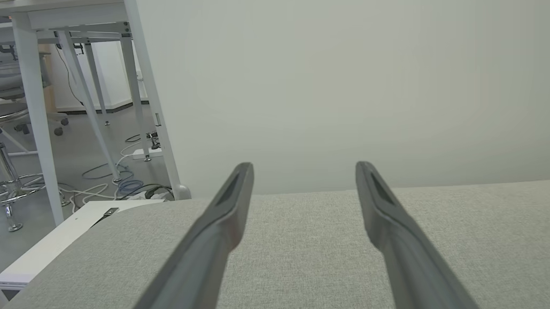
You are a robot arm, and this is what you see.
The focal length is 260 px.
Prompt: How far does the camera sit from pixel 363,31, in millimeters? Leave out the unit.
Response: 547

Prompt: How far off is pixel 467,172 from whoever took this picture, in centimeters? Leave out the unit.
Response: 64.8

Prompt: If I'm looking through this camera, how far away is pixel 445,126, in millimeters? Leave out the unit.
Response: 607

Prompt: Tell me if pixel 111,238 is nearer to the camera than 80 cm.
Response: yep

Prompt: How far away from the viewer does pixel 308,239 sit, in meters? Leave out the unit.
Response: 0.345

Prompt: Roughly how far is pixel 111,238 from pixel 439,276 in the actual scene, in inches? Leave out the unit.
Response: 18.1

